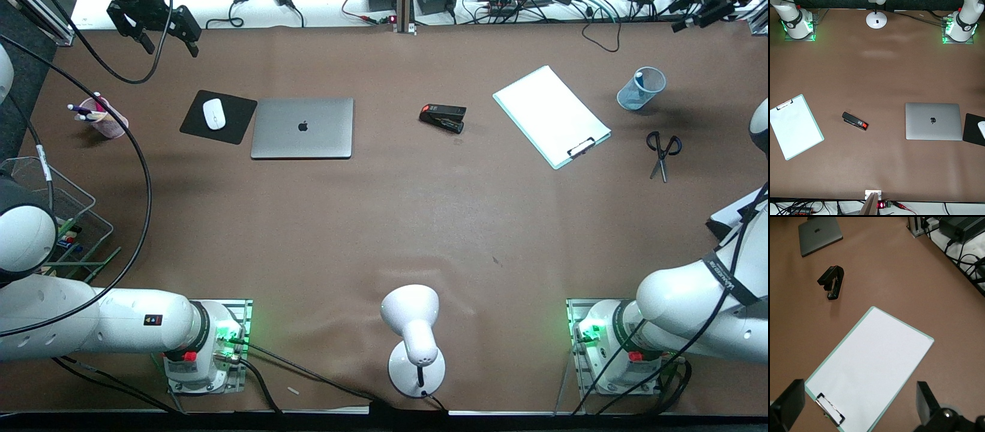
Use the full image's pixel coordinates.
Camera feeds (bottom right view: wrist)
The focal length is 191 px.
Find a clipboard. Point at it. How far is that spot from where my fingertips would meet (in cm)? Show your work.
Where the fingertips would meet: at (862, 385), depth ≈ 16.4 cm
Clipboard: at (869, 366), depth ≈ 49.1 cm
Ahead = object depth - fingertip depth = 49.1 - 16.4 = 32.7 cm
Right of the fingertips ≈ -0.3 cm
Down from the fingertips ≈ 7.2 cm
Total distance = √(ahead² + right² + down²) = √(32.7² + (-0.3)² + 7.2²) = 33.5 cm
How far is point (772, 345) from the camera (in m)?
0.63
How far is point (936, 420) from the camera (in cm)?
9.9
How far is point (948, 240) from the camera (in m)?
0.68
